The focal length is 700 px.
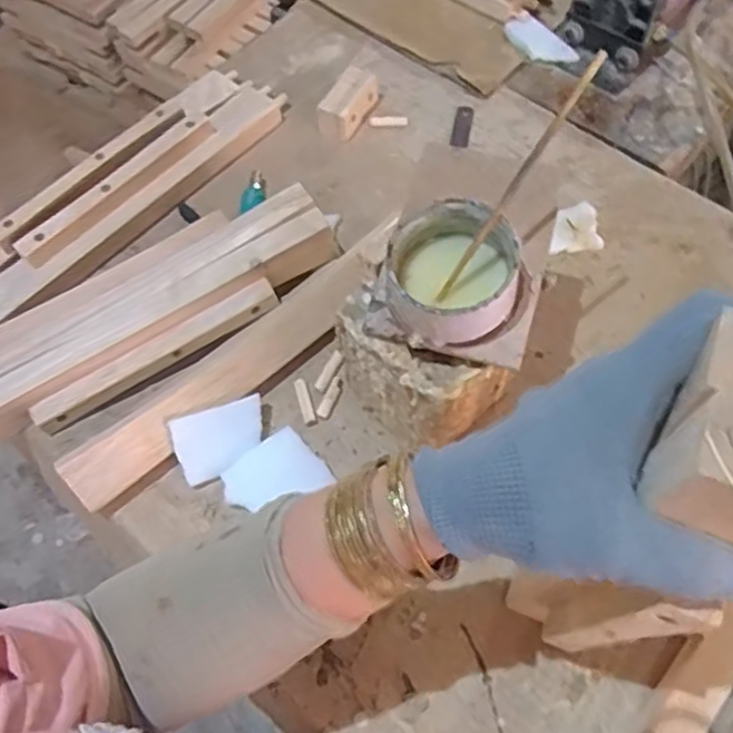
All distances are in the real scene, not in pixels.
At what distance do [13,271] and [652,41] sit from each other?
28.06 inches

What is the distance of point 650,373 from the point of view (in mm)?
231

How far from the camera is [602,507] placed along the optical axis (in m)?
0.23

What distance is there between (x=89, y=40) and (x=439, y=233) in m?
1.68

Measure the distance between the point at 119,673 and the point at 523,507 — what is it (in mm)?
215

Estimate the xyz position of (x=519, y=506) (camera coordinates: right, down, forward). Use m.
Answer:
(0.052, 0.048, 0.239)

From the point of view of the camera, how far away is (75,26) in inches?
70.76

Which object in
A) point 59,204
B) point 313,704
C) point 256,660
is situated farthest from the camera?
point 59,204

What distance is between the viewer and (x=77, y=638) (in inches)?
12.54

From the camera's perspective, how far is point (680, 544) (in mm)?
222

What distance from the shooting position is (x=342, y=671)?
51.8cm

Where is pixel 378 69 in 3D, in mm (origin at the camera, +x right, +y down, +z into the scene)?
(14, -348, 825)

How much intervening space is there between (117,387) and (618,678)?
46.2 centimetres

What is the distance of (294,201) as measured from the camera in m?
0.64

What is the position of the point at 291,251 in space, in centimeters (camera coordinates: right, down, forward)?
(-6.8, -10.4, 63.4)

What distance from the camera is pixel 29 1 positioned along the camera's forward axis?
180.1cm

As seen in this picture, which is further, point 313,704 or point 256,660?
point 313,704

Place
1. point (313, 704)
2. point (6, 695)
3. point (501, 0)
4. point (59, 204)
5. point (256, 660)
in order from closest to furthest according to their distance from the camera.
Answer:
point (6, 695)
point (256, 660)
point (313, 704)
point (59, 204)
point (501, 0)

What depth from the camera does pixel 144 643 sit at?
0.33 metres

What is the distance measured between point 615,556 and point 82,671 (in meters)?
0.23

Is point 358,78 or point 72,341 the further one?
point 358,78

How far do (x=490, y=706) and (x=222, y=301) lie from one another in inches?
15.40

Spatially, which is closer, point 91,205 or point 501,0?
point 91,205
